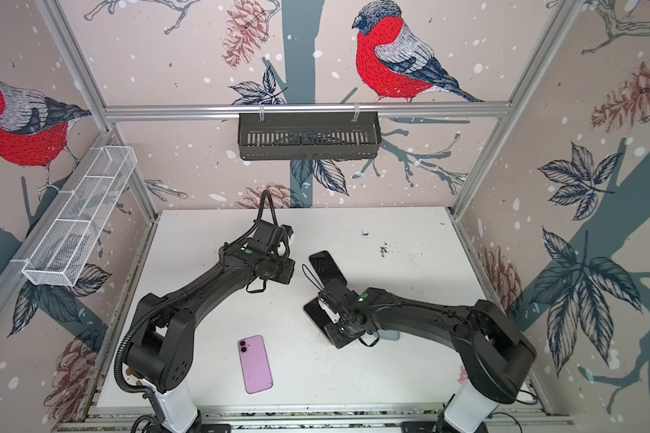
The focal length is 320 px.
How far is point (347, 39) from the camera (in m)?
0.834
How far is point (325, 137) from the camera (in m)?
1.072
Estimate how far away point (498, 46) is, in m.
0.835
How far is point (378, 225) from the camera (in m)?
1.185
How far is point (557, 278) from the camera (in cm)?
78.7
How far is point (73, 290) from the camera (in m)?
0.845
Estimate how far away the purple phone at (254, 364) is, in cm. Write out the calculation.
Endpoints: (248, 335), (260, 392)
Physical size ≈ 15.2 cm
Size in pixels = √((260 - 248)² + (392 - 335)²) = 58 px
Depth = focal length × physical size / size in pixels = 320 × 15.2 / 58 = 83.9 cm
